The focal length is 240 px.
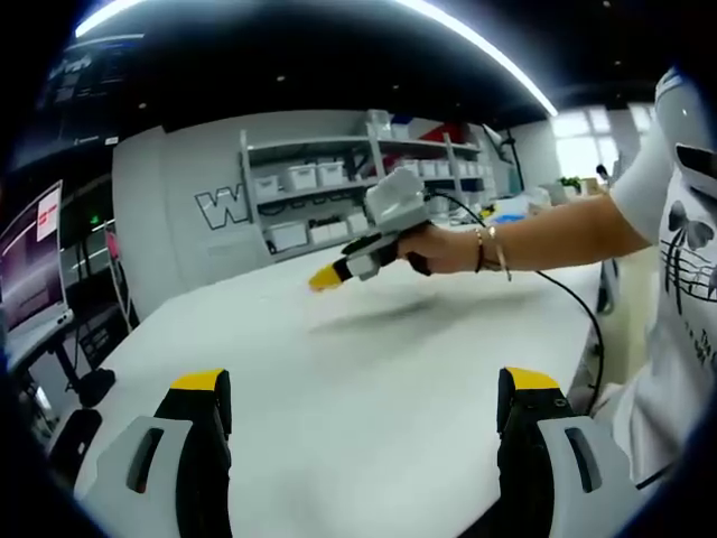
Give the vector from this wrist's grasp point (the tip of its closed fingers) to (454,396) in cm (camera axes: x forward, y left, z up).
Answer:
(2.4, -6.9, -4.3)

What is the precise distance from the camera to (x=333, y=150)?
2.744m

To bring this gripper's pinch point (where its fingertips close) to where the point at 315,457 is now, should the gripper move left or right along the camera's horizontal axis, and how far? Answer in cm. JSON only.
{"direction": "left", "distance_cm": 2.8}

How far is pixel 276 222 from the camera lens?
2696mm

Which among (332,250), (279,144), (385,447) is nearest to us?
(385,447)

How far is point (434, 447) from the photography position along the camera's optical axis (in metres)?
0.109

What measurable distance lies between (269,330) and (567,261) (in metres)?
0.436

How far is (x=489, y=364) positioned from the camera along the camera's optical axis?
0.169 metres

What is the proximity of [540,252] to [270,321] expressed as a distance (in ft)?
1.368

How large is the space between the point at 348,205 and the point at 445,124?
2.894 m

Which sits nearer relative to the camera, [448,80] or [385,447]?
[385,447]

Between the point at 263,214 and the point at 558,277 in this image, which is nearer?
the point at 558,277

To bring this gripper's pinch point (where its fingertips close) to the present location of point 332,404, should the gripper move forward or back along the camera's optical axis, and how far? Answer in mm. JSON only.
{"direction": "forward", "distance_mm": 44}

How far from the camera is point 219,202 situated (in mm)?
2301

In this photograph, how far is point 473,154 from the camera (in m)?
3.851

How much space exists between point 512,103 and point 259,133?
4.666 m

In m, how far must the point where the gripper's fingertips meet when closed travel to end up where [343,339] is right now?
0.156

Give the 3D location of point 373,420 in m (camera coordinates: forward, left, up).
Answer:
(0.144, -0.007, -0.107)

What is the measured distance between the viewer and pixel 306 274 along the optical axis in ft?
2.326

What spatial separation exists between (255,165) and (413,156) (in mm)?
2393

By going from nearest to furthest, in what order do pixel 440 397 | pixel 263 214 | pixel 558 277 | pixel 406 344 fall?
pixel 440 397, pixel 406 344, pixel 558 277, pixel 263 214

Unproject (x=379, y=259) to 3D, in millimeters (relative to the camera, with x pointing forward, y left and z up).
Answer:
(314, -21, 13)

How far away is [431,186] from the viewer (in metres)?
3.470

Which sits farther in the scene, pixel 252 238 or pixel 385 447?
pixel 252 238

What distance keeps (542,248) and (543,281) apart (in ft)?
0.282

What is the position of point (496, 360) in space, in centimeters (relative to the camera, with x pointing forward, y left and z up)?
(17.1, -11.4, -7.8)

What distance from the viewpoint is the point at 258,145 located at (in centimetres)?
190.2
